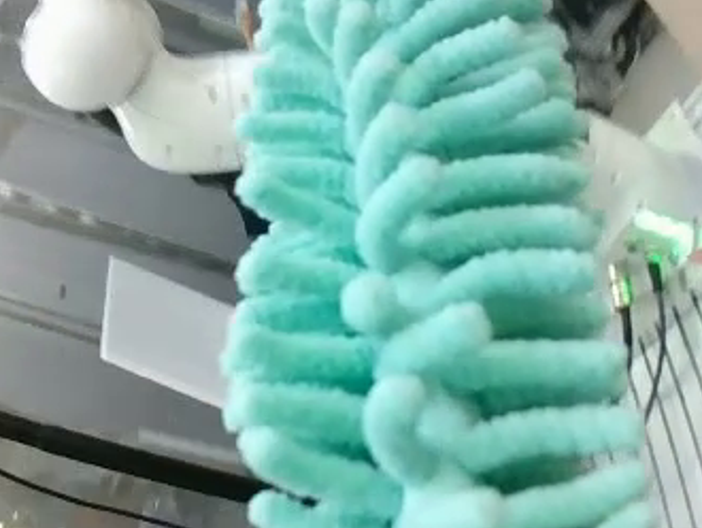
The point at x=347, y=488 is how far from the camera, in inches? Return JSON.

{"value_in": 3.8}

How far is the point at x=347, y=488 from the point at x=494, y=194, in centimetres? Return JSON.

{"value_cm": 4.3}

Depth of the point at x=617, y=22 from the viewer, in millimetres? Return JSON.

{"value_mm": 2046}

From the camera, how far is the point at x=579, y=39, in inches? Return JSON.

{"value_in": 80.6}

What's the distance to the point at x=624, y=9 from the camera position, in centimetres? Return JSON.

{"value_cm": 203.2}

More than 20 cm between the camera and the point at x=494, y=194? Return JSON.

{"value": false}

